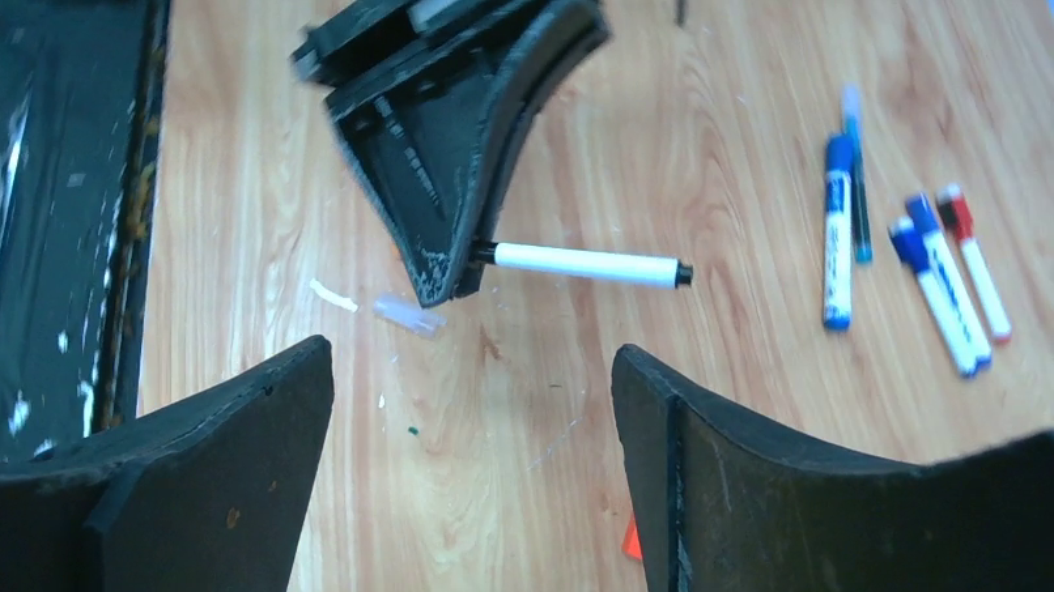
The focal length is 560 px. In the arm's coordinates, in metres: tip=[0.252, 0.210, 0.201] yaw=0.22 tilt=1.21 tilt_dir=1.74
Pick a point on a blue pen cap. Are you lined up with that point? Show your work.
Blue pen cap: pixel (905, 238)
Going straight down, the gripper lands at: (440, 420)
Offset right in the picture ≈ 0.311 m
Offset up in the picture ≈ 0.122 m
Picture right, in the arm's axes = (cos(yaw), sin(yaw)) = (cos(0.22), sin(0.22)) = (0.976, 0.218)
Picture up, in the arm's axes = (-sin(yaw), cos(yaw)) = (-0.218, 0.976)
Move = offset right × picture right + offset up × picture up = 0.311 × (0.976, 0.218) + 0.122 × (-0.218, 0.976) = (0.277, 0.187) m
Target = tip + move = (0.252, 0.210) + (0.277, 0.187) = (0.529, 0.397) m
Length of the move = √(0.277² + 0.187²) = 0.334 m
Lined up (within 0.02 m)? 0.334 ≥ 0.02, so no
